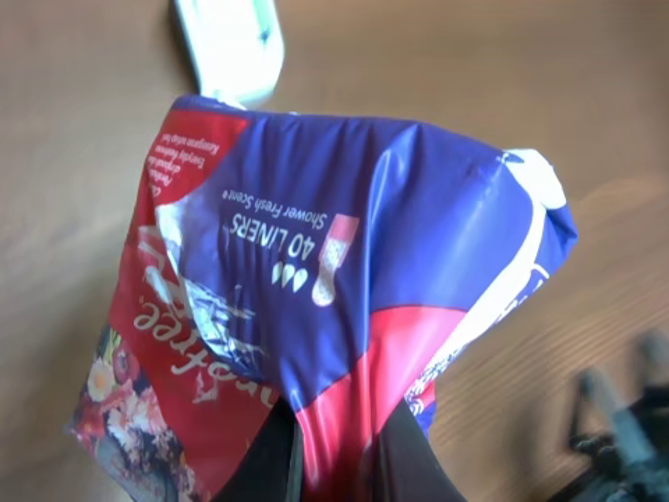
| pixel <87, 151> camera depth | 0.431 meters |
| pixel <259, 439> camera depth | 0.071 meters |
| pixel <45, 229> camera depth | 0.406 meters |
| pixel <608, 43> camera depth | 0.828 meters |
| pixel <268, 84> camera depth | 0.477 meters |
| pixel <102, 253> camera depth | 0.423 meters |
